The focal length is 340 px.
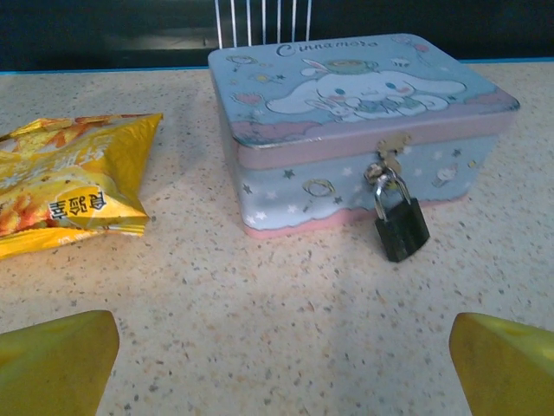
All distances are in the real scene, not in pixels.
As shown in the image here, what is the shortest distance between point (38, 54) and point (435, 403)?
531mm

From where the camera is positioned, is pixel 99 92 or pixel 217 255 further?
pixel 99 92

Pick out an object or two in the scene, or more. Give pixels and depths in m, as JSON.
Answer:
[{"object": "small dark padlock", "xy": [402, 227], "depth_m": 0.198}, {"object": "pale blue cartoon tin", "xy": [346, 113], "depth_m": 0.189}]

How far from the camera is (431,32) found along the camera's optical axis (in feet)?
1.439

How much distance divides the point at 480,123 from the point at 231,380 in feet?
0.640

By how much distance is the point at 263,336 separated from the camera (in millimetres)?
174

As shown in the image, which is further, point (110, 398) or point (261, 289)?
point (261, 289)

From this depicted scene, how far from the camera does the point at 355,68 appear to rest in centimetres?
23.1

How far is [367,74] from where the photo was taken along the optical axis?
223 millimetres

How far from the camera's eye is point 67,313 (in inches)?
7.15

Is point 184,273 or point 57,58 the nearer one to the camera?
point 184,273

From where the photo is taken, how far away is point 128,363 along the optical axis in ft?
0.536

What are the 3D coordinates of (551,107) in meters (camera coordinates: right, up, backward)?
(0.289, 0.104, -0.350)

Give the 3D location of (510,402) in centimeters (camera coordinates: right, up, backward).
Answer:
(4.9, -4.1, -7.1)

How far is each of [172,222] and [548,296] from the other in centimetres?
23.4

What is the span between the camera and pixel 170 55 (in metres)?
0.427

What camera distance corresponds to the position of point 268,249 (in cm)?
21.4

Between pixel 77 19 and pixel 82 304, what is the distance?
0.363 m
